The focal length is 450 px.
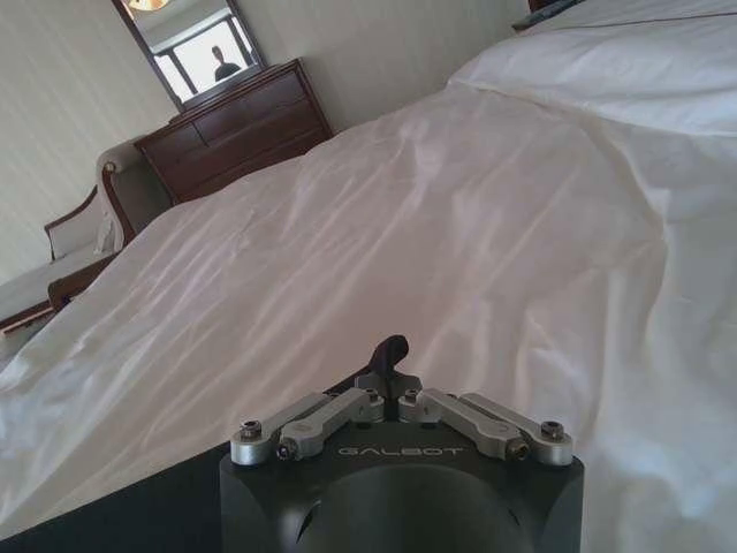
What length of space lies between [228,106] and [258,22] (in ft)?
2.322

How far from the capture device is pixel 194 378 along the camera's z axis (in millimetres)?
524

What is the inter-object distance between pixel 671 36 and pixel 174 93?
3165 millimetres

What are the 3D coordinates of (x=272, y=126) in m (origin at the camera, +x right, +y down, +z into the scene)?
(-0.569, -0.967, 2.829)

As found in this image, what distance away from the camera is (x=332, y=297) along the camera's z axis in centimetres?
54.4

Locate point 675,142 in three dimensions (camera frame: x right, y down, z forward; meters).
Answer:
(0.371, -0.163, 0.529)

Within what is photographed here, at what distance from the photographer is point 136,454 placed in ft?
1.454

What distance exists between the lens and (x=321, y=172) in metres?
1.054

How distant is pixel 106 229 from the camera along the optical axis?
2922mm

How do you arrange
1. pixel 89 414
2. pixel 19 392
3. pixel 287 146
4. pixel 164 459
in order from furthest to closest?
pixel 287 146 > pixel 19 392 > pixel 89 414 > pixel 164 459

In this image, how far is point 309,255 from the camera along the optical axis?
2.265ft

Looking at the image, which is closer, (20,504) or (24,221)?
(20,504)

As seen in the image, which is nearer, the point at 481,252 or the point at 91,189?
the point at 481,252

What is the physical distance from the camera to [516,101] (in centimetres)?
90.6

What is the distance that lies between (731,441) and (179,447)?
0.421m

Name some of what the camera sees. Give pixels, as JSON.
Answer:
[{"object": "T-shirt", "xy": [128, 512]}]

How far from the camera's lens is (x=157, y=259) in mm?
1075

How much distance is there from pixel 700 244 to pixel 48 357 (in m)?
0.926
